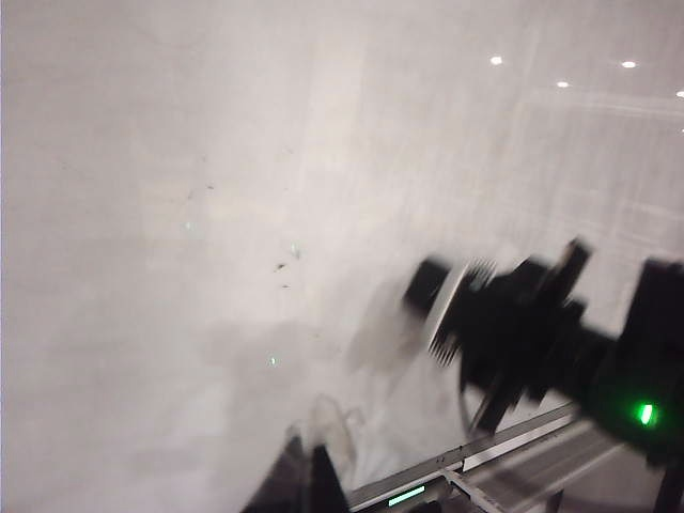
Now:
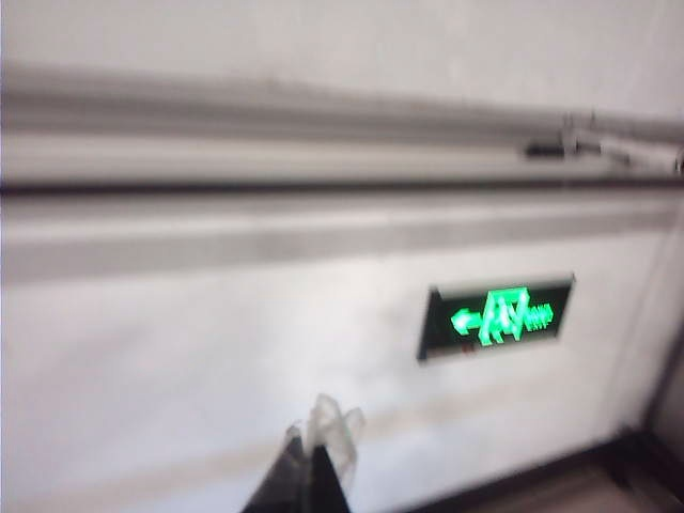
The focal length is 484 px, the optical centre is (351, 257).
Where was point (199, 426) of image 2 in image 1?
out of view
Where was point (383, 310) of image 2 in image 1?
out of view
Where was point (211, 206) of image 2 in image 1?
out of view
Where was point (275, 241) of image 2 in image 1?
out of view
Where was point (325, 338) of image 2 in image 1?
out of view
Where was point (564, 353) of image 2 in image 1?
out of view
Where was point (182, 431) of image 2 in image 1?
out of view
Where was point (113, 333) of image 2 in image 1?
out of view
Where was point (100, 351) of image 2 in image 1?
out of view
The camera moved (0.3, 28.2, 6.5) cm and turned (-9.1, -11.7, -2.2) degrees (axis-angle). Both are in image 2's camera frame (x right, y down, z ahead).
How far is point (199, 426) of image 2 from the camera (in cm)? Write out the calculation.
In image 1: out of view, so can't triangulate
Depth ≈ 70.0 cm
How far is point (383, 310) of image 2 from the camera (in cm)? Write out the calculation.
In image 1: out of view, so can't triangulate
Depth ≈ 77.0 cm
